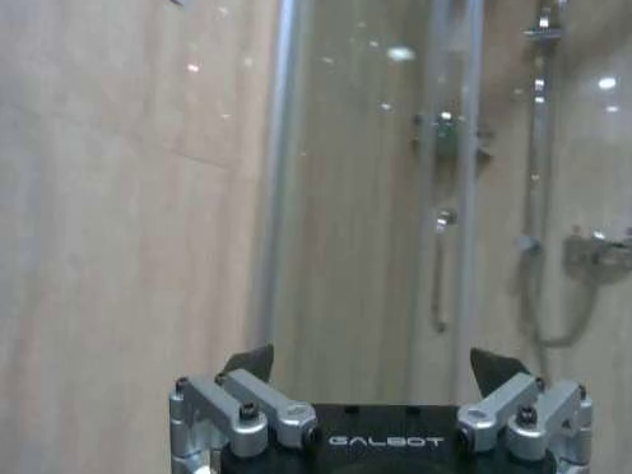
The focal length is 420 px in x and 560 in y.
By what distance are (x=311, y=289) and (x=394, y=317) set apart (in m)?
0.23

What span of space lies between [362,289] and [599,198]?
0.62 meters

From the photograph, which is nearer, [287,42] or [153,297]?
[153,297]

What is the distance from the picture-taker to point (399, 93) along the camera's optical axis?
2.510 ft

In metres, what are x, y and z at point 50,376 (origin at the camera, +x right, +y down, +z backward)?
(-0.405, 0.160, -0.672)

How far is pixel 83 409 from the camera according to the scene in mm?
709

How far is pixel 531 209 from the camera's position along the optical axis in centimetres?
96.6

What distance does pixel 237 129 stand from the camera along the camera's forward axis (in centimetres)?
89.5

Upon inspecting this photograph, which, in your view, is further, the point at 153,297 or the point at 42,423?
the point at 153,297

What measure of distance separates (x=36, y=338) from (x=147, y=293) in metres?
0.17

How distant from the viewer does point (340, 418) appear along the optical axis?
5.45 inches

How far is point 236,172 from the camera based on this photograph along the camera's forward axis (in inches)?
35.49

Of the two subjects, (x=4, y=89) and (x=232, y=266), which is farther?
(x=232, y=266)

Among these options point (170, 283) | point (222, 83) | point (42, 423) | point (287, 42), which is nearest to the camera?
point (42, 423)

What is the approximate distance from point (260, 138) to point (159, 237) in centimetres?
28.2

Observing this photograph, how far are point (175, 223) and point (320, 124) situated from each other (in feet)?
1.15

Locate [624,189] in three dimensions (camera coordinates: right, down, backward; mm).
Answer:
(743, -86, -924)

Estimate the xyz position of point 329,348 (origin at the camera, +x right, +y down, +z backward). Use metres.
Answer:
(0.029, 0.169, -0.843)

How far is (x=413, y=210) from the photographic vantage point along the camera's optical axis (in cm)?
72.0

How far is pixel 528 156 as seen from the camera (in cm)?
93.1

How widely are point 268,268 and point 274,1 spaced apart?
0.46 metres

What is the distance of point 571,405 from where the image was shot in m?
0.14

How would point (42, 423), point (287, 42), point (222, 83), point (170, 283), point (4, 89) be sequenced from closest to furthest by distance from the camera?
point (4, 89), point (42, 423), point (170, 283), point (222, 83), point (287, 42)
